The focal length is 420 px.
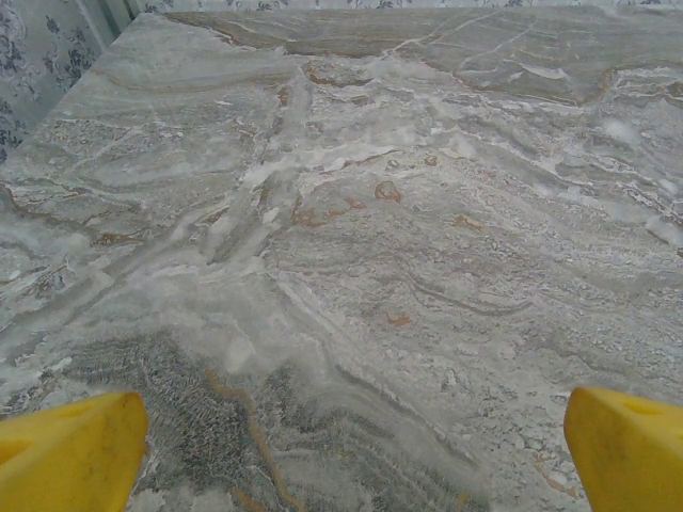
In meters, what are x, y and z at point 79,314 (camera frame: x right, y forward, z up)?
(-0.118, 0.184, -0.025)

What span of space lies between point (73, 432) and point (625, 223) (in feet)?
0.732

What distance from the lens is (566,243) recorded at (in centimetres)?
19.1

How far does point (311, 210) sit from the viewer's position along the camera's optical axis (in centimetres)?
21.3

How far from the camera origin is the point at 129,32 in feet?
1.170

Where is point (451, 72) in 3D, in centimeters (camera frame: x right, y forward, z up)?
(7.2, 28.5, 12.7)

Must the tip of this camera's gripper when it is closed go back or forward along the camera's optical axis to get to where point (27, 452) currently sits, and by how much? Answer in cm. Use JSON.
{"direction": "back", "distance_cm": 2.7}

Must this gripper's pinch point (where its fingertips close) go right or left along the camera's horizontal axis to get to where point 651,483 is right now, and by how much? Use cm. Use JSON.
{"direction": "right", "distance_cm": 4.9}

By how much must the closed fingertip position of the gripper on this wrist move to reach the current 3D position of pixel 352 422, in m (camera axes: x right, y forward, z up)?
(0.001, 0.056, -0.024)

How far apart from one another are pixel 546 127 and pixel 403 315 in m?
0.153

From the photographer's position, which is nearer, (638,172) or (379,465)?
(379,465)

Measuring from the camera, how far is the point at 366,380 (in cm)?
15.8

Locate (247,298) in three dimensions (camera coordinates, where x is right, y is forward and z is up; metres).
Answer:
(-0.044, 0.184, -0.018)

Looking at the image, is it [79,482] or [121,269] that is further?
[121,269]

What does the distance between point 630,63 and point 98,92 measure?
14.59 inches

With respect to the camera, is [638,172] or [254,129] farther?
[254,129]

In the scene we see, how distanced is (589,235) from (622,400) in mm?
132

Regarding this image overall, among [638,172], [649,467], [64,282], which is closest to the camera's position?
[649,467]

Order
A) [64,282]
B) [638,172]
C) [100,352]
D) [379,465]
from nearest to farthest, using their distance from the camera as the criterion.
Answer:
[379,465] < [100,352] < [64,282] < [638,172]

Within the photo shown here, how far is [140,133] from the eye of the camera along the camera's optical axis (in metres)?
0.264

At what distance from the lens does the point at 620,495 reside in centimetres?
7.6

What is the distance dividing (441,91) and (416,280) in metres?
0.150

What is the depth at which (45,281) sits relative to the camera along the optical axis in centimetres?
19.6

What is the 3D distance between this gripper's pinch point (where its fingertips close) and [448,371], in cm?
7.5

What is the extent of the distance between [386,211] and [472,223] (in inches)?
1.64

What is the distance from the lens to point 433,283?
182 millimetres

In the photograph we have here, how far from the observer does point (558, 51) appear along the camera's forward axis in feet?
0.963
